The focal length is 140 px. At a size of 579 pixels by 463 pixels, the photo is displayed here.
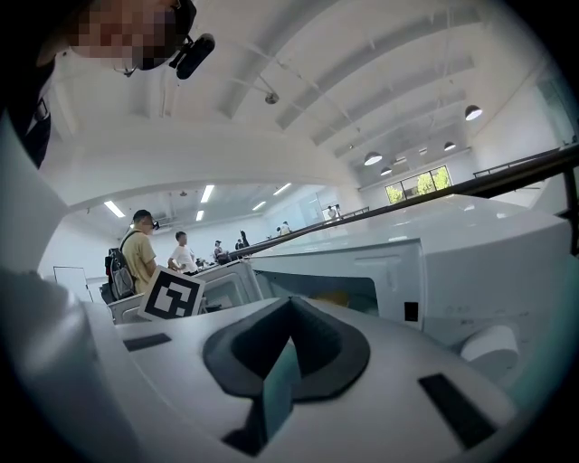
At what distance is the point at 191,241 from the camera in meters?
4.757

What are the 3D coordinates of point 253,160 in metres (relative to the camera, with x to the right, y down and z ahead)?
(-0.758, -1.412, 2.544)

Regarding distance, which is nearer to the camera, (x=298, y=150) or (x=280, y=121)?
(x=280, y=121)

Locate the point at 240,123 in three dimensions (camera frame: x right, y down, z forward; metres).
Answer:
(-1.106, -2.318, 2.418)

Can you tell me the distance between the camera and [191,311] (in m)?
0.117

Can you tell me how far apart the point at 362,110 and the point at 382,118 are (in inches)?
31.79

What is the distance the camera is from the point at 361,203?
5177 millimetres

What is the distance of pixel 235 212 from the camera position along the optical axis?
206.87 inches

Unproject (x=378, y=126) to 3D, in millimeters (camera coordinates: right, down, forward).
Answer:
(2797, -3322, 3279)

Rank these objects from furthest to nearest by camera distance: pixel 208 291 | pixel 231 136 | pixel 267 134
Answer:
pixel 267 134, pixel 231 136, pixel 208 291

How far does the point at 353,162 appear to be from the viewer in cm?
494.4

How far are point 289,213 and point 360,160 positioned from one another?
142.96 inches

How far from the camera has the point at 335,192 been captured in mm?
4708

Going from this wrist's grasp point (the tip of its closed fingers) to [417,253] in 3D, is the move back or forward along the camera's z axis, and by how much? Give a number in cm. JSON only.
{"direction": "back", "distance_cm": 2.8}

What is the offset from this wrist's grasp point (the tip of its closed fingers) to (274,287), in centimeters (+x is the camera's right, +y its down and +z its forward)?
(-4.0, 10.9, 26.0)

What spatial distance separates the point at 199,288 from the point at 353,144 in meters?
5.420

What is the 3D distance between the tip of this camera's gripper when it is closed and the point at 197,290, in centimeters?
10.8

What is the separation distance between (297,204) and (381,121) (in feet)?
13.540

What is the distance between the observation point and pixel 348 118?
2914 millimetres

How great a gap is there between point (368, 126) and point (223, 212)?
597.7cm

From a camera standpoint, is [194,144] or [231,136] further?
[231,136]

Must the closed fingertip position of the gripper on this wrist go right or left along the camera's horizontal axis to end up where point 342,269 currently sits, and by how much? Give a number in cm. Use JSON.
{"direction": "right", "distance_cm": 6.1}

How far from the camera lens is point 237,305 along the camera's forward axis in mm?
303

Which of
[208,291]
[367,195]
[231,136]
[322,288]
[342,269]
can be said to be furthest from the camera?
[367,195]

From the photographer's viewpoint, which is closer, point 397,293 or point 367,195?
point 397,293

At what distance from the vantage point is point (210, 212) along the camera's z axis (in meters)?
5.001

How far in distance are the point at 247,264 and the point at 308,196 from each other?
5130mm
